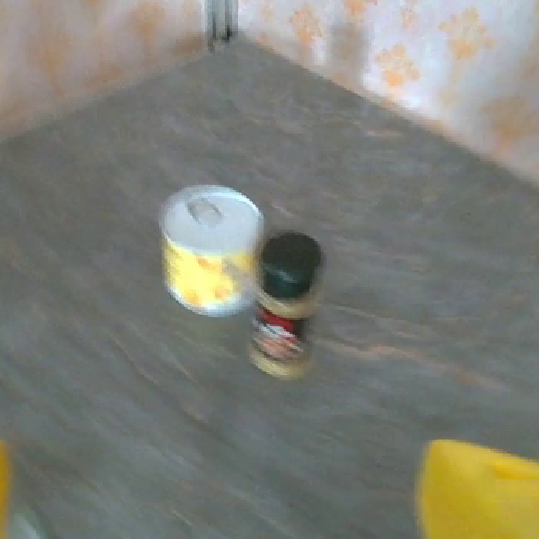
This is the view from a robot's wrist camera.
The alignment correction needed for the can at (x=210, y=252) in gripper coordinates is 0.3 cm to the left and 12.2 cm down.
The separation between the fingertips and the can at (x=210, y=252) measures 33.8 cm.
